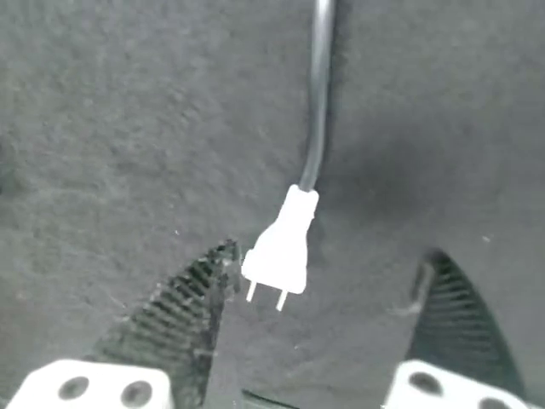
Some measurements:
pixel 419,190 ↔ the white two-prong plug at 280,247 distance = 5 cm.
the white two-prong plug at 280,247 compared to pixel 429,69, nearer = Pixel 429,69.
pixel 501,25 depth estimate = 10 cm.
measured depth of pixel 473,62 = 11 cm.
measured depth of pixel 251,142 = 13 cm.
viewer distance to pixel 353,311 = 17 cm.
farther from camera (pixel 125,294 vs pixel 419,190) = Pixel 125,294.
